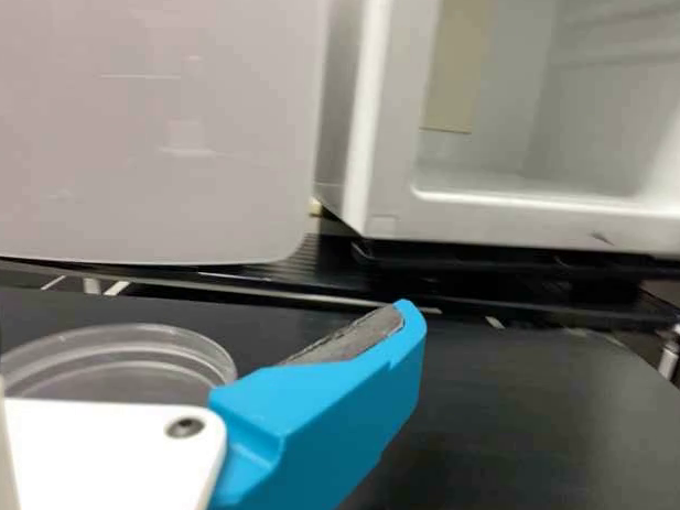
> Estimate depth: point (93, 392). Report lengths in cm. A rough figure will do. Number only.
22
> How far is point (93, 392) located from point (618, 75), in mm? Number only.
553
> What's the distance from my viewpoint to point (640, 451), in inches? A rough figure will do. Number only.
9
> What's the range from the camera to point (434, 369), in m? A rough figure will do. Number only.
0.27
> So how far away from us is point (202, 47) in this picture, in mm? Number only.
313
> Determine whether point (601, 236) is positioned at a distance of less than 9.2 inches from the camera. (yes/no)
No
